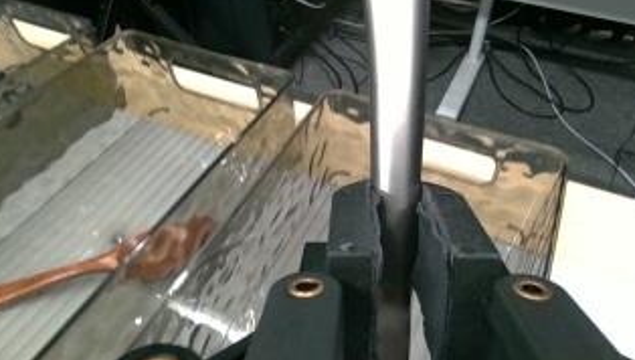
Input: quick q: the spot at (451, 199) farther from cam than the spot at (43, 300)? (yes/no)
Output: no
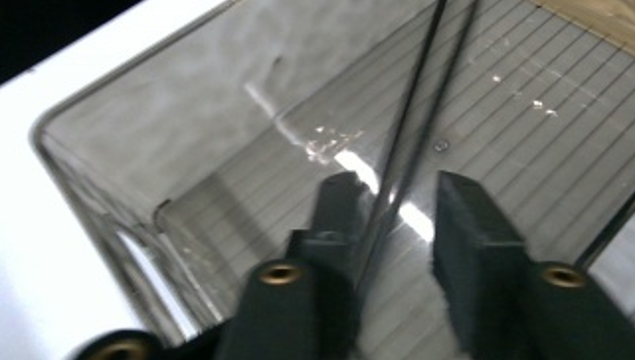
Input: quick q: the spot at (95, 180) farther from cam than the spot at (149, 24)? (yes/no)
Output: no
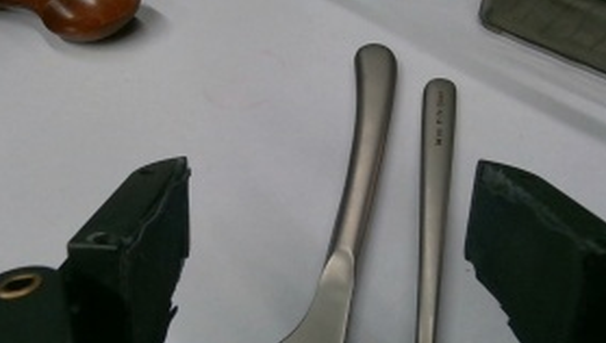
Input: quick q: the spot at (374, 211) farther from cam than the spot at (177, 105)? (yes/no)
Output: no
